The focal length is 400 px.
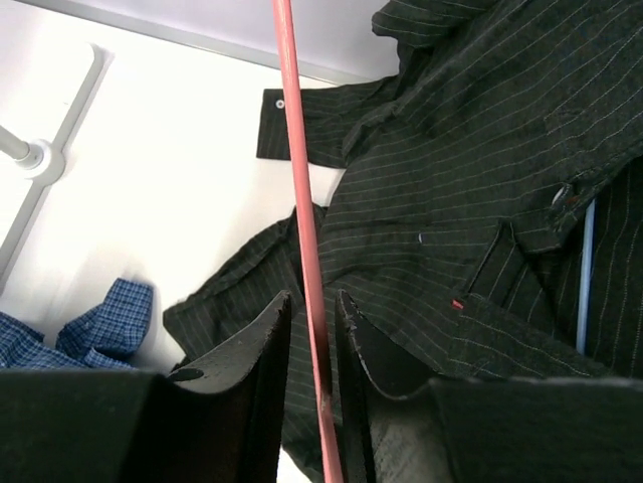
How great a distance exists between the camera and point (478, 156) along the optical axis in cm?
30.6

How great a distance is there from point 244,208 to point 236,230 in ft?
0.10

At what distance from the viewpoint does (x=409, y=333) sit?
366mm

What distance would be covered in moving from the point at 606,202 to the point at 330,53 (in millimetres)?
463

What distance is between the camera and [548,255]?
22.6 cm

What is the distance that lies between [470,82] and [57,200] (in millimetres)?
513

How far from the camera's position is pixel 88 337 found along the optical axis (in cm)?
44.2

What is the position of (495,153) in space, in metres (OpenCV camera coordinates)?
(0.125, -0.065, 0.280)

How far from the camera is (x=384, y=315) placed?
422 millimetres

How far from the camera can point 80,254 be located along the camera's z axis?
494mm

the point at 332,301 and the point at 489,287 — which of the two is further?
the point at 332,301

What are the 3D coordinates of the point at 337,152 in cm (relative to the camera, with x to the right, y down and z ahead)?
(2.1, -12.4, 52.9)

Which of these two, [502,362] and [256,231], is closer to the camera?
[502,362]

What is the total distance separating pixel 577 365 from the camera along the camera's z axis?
140mm

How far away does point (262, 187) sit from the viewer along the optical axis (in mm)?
522

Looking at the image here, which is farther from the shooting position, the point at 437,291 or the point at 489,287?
the point at 437,291

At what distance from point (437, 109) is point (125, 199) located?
40.3 centimetres
